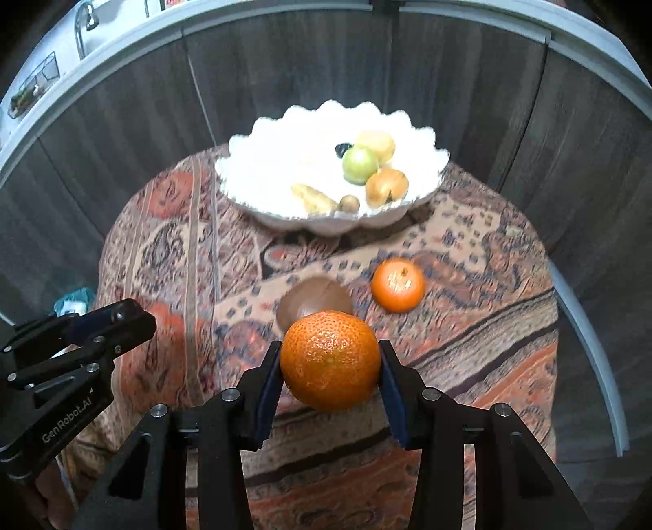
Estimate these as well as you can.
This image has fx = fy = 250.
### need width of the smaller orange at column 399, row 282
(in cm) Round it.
5 cm

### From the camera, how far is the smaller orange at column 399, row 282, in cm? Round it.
20 cm

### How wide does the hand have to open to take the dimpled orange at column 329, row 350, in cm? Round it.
4 cm

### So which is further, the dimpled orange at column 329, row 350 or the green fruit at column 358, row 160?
The green fruit

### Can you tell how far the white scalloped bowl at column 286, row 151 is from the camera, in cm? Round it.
35 cm

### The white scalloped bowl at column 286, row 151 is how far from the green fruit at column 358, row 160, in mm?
131 mm

